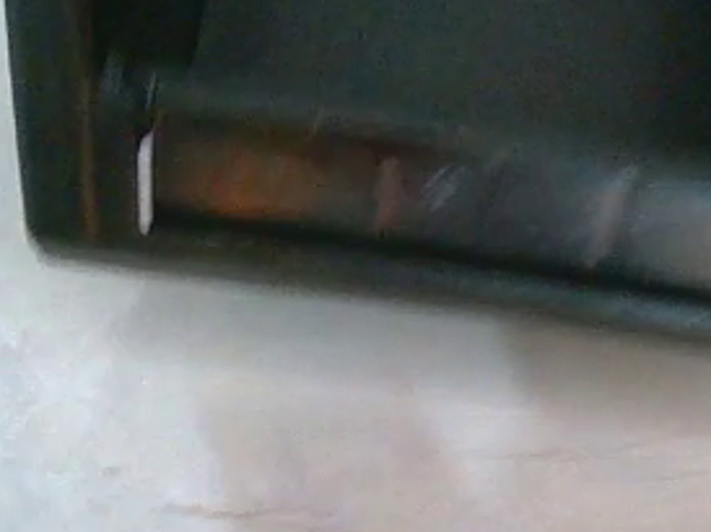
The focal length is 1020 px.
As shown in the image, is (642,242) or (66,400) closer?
(642,242)

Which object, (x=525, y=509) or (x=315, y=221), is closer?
(x=315, y=221)

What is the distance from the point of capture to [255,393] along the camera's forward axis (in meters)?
0.161

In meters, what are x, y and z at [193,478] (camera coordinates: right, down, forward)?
(-0.024, 0.033, 0.157)

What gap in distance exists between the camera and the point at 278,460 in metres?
0.158

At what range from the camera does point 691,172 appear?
12.8cm

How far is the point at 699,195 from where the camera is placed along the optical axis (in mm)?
128

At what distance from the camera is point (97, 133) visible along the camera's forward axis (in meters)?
0.126

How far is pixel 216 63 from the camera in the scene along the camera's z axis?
0.575 feet

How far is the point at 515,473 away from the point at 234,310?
0.169 ft

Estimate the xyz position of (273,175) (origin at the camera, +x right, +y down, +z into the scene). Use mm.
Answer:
(-10, -11, 131)

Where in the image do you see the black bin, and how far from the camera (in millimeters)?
(53, 22), 119 millimeters

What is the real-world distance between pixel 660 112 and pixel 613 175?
55mm

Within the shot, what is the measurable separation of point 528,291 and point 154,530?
2.64 inches

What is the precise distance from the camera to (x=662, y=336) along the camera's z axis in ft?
0.456

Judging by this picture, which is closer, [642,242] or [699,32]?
[642,242]

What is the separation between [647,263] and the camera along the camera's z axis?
0.435 feet

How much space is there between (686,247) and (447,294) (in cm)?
3.2
